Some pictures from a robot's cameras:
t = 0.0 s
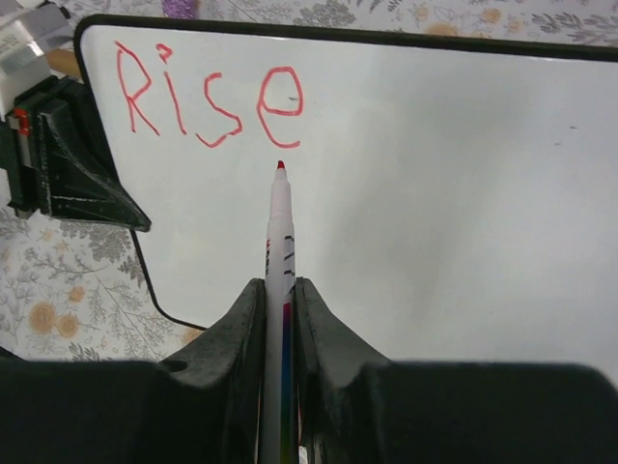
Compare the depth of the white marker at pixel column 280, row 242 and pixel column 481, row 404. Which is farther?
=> the white marker at pixel column 280, row 242
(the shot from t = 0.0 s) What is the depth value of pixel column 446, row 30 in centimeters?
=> about 47.3 cm
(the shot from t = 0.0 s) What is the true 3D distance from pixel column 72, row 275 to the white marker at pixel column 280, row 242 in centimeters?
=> about 46.0 cm
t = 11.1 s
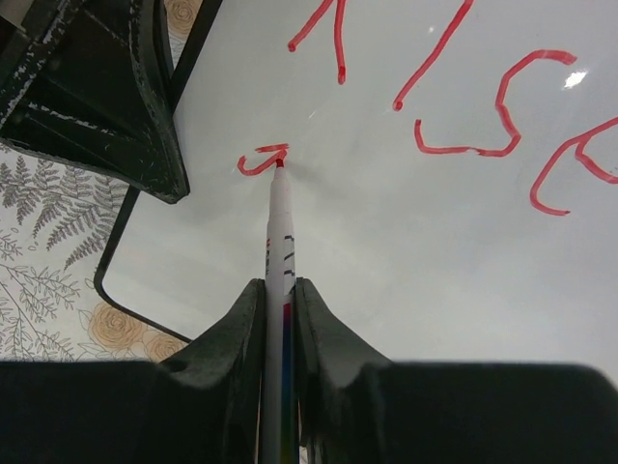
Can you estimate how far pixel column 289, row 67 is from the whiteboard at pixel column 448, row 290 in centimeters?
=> about 13.5 cm
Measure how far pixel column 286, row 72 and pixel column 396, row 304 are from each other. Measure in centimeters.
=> about 13.7 cm
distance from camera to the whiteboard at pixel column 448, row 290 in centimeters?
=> about 21.5 cm
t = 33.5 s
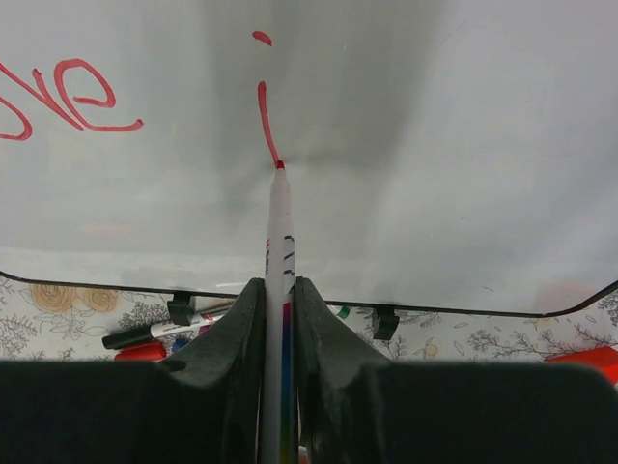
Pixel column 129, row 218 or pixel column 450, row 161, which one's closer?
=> pixel column 450, row 161
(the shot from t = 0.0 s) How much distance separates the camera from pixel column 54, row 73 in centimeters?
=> about 30.1 cm
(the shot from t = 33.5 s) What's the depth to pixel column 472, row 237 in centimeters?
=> about 22.4 cm
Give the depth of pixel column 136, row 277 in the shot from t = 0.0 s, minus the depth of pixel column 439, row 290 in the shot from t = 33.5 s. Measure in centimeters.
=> 20.1 cm
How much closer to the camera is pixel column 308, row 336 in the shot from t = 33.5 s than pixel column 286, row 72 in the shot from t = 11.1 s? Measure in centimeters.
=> 5.6 cm
